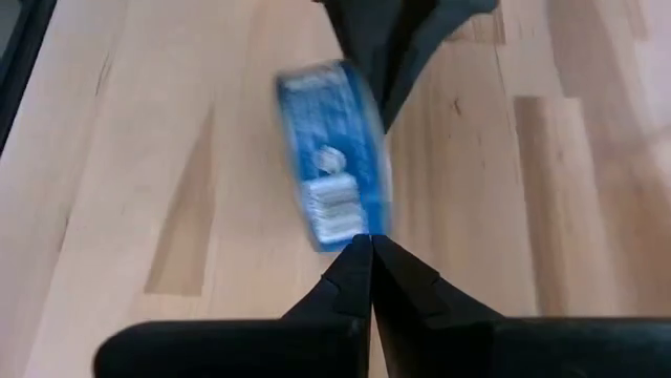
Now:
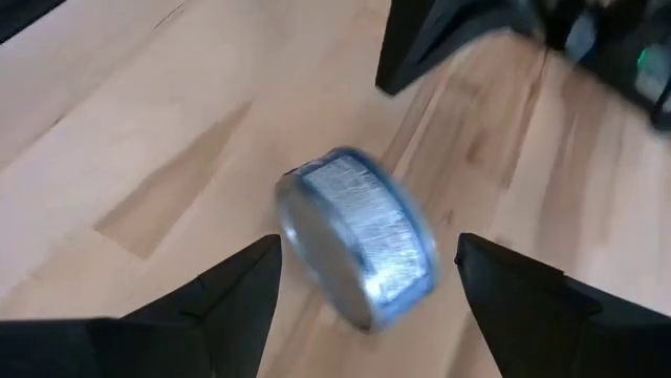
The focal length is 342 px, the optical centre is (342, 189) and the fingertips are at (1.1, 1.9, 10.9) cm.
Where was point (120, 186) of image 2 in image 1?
[146, 247]
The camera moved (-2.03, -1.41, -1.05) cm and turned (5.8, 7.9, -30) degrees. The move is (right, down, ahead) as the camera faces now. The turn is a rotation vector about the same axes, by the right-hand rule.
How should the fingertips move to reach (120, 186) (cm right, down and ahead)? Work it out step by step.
In image 1: (146, 247)
Lens distortion: small
With the camera's turn undone = (146, 247) rotated by (-5.8, -7.9, 30) degrees = (65, 158)
Parallax in x = 65 - 120 = -55 px
Pixels from centre = 65 - 342 = -277 px
Depth = (focal length × move right - pixels from centre × move ahead) / parallax = (342 × (-2.03) - (-277) × (-1.05)) / (-55) = (-694.26 - 290.85) / (-55) = -985.11 / (-55) = 17.9 cm
Right of the camera ≈ -11.8 cm
Down from the camera ≈ -0.2 cm
Offset = (right, down, depth) - fingertips = (-11.8, -0.2, 17.9) - (1.1, 1.9, 10.9) = (-12.9, -2.1, 7.0) cm
Between the fingers? no
